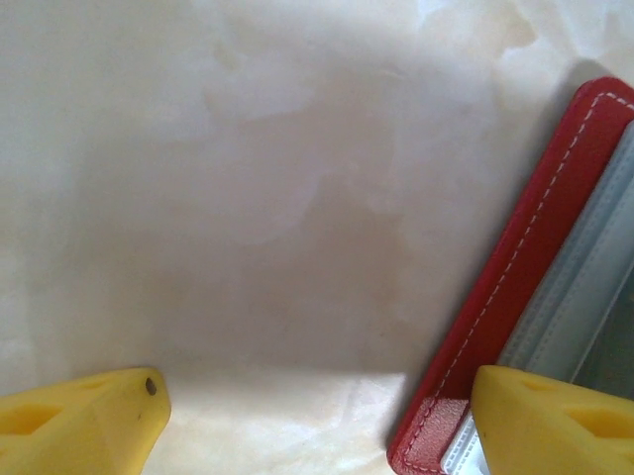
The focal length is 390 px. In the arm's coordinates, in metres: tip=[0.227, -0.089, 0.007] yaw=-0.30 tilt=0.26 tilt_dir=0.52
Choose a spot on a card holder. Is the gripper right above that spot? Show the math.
Card holder: at (540, 237)
Going straight down, the gripper lands at: (312, 378)
Error right in the image ≈ 0.051 m
Error up in the image ≈ 0.036 m
Image right, in the arm's axes = (cos(yaw), sin(yaw)) = (cos(-0.30), sin(-0.30)) = (0.955, -0.296)
Image up, in the arm's axes = (-sin(yaw), cos(yaw)) = (0.296, 0.955)
Move = error right × image right + error up × image up = 0.051 × (0.955, -0.296) + 0.036 × (0.296, 0.955) = (0.059, 0.019) m
Target = tip + move = (0.227, -0.089) + (0.059, 0.019) = (0.286, -0.070) m
Distance to move = √(0.059² + 0.019²) = 0.062 m
Lined up (within 0.02 m)? 0.062 ≥ 0.02, so no
